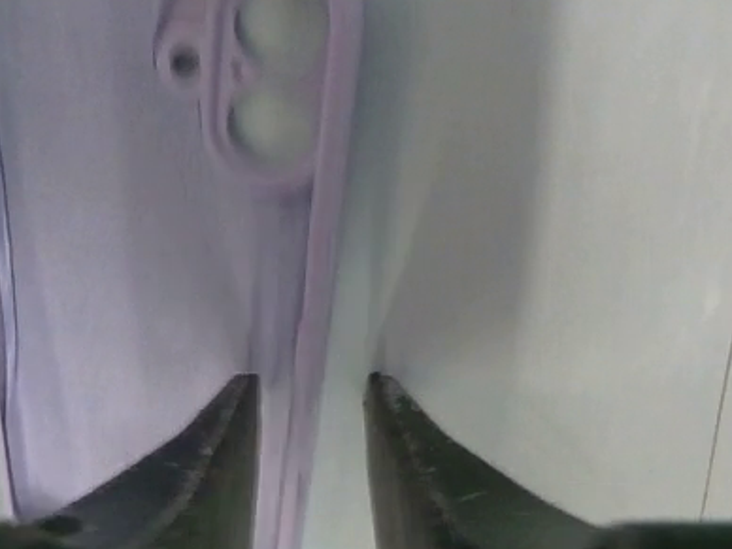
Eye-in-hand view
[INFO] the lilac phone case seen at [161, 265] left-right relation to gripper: left
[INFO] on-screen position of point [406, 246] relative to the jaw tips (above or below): above
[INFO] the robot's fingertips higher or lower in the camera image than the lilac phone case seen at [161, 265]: lower
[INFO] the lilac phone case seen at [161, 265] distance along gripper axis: 2.3 cm
